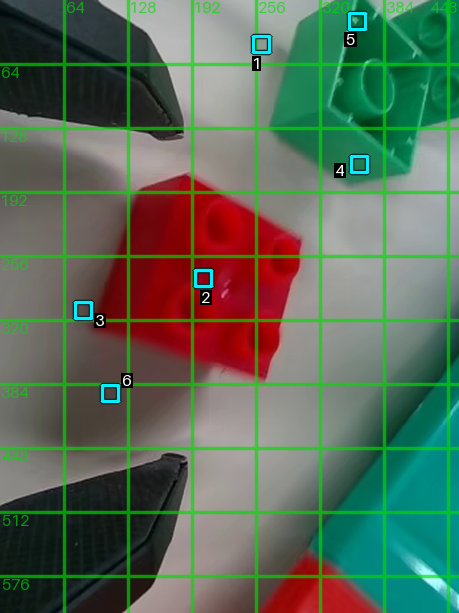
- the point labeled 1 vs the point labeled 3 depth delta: 1 in
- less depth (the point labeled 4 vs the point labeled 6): the point labeled 6
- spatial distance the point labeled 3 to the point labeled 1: 3 in
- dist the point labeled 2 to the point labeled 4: 2 in
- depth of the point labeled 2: 4 in
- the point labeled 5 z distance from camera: 4 in
